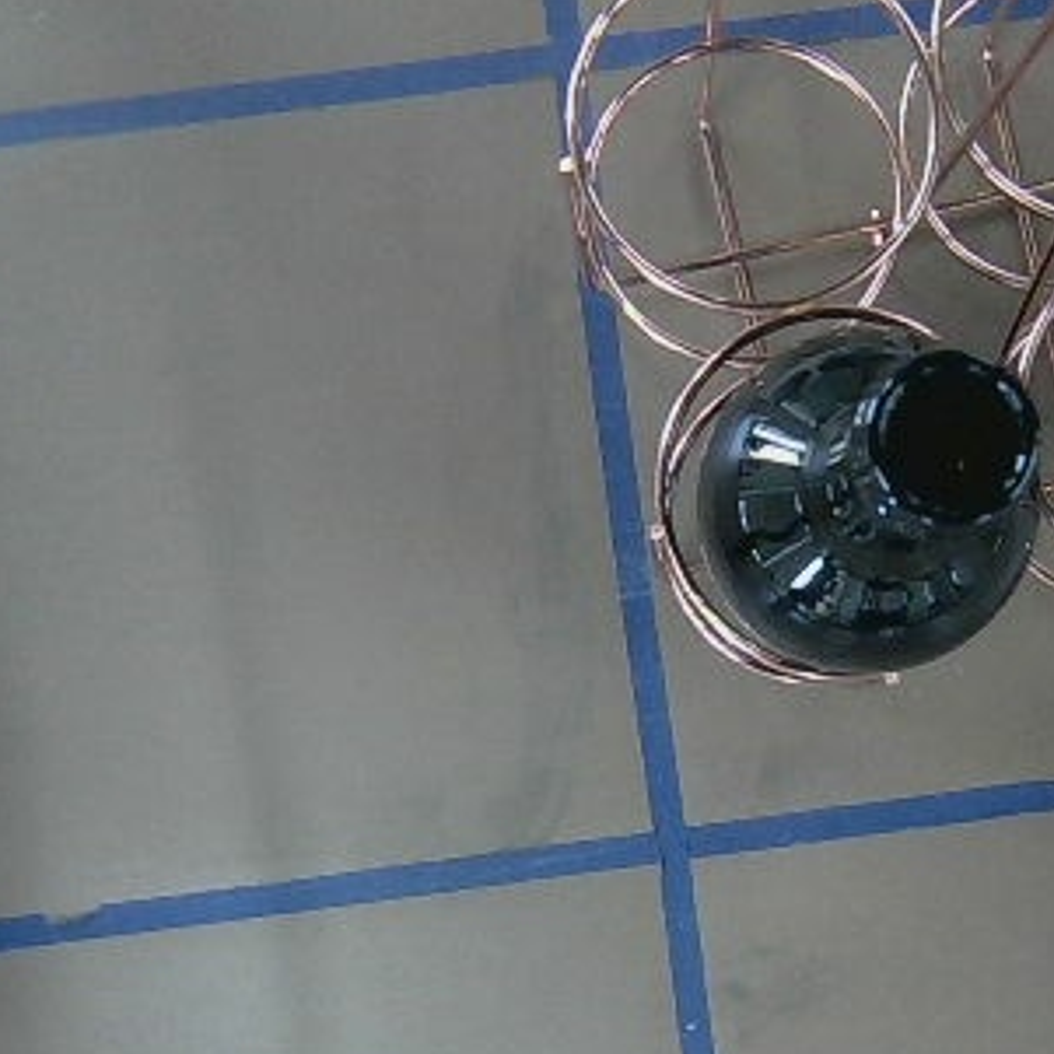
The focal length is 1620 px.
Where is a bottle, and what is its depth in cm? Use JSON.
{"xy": [873, 463], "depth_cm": 24.1}
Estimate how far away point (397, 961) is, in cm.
49.5
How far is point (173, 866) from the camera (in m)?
0.49
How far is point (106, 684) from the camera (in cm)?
49.0
